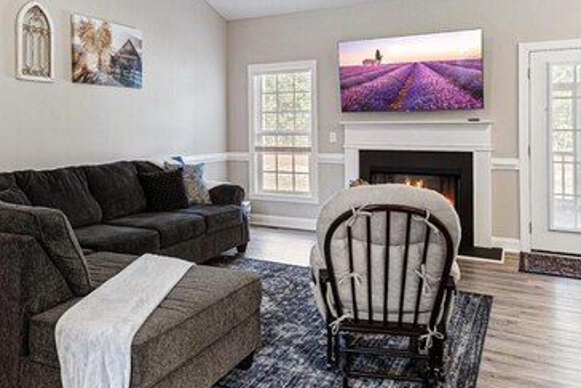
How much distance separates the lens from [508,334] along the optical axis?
3.56 meters

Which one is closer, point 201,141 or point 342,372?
point 342,372

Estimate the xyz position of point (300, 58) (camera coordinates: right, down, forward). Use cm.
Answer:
(12, -171, 645)

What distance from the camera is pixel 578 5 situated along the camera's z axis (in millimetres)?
5261

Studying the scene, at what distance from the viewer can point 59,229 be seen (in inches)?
83.6

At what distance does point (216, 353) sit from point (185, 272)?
473mm

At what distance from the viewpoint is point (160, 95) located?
561cm

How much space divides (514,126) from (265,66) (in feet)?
9.70

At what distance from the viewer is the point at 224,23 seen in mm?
6803

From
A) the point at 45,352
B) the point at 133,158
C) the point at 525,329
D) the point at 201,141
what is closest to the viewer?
the point at 45,352

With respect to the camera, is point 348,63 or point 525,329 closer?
point 525,329

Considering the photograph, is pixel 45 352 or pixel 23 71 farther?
pixel 23 71

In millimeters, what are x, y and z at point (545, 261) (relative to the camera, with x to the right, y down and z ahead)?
(2361, 605, 5369)

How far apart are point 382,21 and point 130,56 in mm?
2900

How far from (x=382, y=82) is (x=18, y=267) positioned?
4.74 meters

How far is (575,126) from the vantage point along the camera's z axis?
211 inches

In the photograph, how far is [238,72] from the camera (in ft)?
22.6

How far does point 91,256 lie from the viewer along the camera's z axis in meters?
3.11

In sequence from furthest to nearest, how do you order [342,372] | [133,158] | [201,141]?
1. [201,141]
2. [133,158]
3. [342,372]

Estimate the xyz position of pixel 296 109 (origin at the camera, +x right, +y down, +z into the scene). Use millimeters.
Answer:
(53, -1092, 6623)

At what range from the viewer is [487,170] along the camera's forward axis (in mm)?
5632

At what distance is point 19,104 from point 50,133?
0.40m

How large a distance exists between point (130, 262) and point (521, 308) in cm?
280
